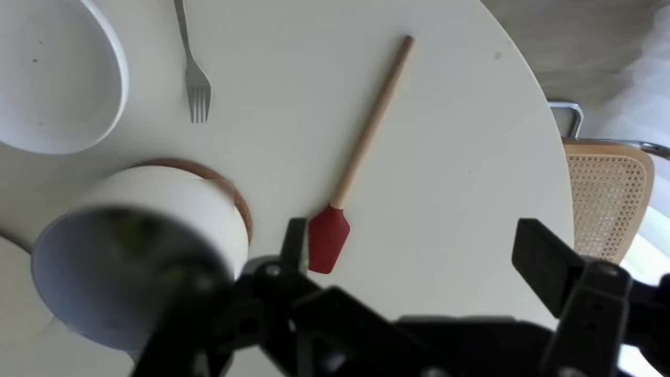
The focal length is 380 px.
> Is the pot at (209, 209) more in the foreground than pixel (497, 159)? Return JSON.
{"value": true}
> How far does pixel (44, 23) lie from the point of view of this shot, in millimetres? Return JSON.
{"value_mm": 386}
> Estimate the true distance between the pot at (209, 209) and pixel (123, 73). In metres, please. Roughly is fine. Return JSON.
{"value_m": 0.15}
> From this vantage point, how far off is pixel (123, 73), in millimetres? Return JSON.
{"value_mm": 364}
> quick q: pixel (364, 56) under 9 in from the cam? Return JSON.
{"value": false}
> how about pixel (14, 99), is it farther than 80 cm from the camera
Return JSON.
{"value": false}
